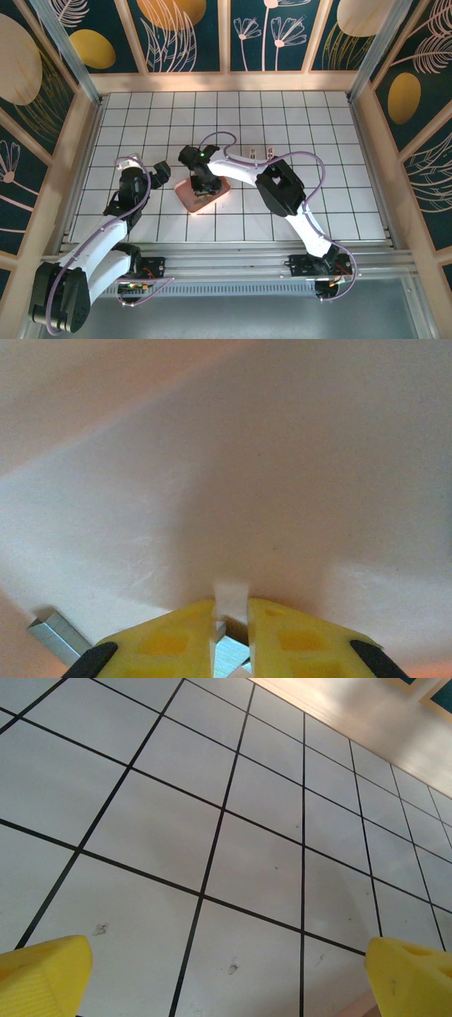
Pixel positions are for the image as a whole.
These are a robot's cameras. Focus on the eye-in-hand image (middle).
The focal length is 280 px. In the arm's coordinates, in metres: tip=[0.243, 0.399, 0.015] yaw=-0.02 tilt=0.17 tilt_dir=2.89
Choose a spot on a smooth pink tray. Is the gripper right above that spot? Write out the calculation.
Smooth pink tray: pixel (297, 480)
Where the gripper would land: (231, 613)
Offset right in the image ≈ 0.017 m
Offset up in the image ≈ 0.047 m
Image right, in the arm's axes = (cos(yaw), sin(yaw)) = (cos(-0.02), sin(-0.02)) = (1.000, -0.020)
Image up, in the arm's axes = (-sin(yaw), cos(yaw)) = (0.020, 1.000)
Move = offset right × image right + offset up × image up = 0.017 × (1.000, -0.020) + 0.047 × (0.020, 1.000) = (0.018, 0.047) m
Goal = tip + move = (0.243, 0.399) + (0.018, 0.047) = (0.261, 0.446) m
Length of the move = √(0.018² + 0.047²) = 0.050 m
Lined up (within 0.02 m)? 0.050 ≥ 0.02, so no
